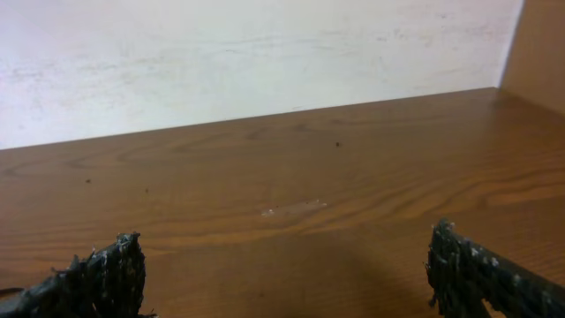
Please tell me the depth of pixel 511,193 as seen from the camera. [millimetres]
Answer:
352 millimetres
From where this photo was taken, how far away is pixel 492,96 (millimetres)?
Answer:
605 millimetres
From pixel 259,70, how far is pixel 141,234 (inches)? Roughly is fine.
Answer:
15 inches
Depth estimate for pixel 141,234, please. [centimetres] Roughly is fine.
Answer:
35 centimetres
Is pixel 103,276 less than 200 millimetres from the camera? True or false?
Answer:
true
